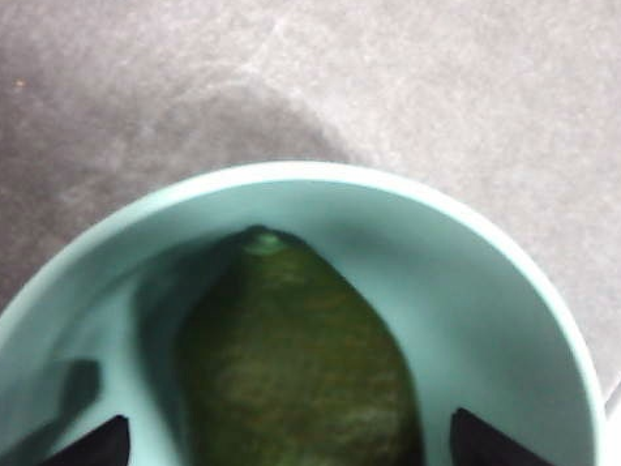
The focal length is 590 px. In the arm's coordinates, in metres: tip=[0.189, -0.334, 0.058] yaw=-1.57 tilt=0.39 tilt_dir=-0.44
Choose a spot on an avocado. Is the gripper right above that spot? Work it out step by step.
Avocado: at (303, 418)
Going straight down, the gripper lands at: (297, 429)
Offset right in the picture ≈ -0.002 m
Offset up in the picture ≈ 0.006 m
Picture right, in the arm's axes = (cos(yaw), sin(yaw)) = (cos(-1.57), sin(-1.57)) = (0.001, -1.000)
Picture up, in the arm's axes = (-sin(yaw), cos(yaw)) = (1.000, 0.001)
Move = offset right × picture right + offset up × picture up = -0.002 × (0.001, -1.000) + 0.006 × (1.000, 0.001) = (0.006, 0.002) m
Target = tip + move = (0.189, -0.334) + (0.006, 0.002) = (0.195, -0.332) m
Distance to move = √(0.006² + 0.002²) = 0.006 m
Lined up (within 0.02 m)? 0.006 < 0.02, so yes
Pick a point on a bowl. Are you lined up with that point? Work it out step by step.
Bowl: at (479, 326)
Going straight down, the gripper lands at: (297, 429)
Offset right in the picture ≈ 0.041 m
Offset up in the picture ≈ 0.020 m
Picture right, in the arm's axes = (cos(yaw), sin(yaw)) = (cos(-1.57), sin(-1.57)) = (0.001, -1.000)
Picture up, in the arm's axes = (-sin(yaw), cos(yaw)) = (1.000, 0.001)
Move = offset right × picture right + offset up × picture up = 0.041 × (0.001, -1.000) + 0.020 × (1.000, 0.001) = (0.020, -0.041) m
Target = tip + move = (0.189, -0.334) + (0.020, -0.041) = (0.209, -0.375) m
Distance to move = √(0.020² + (-0.041)²) = 0.046 m
Lined up (within 0.02 m)? 0.046 ≥ 0.02, so no
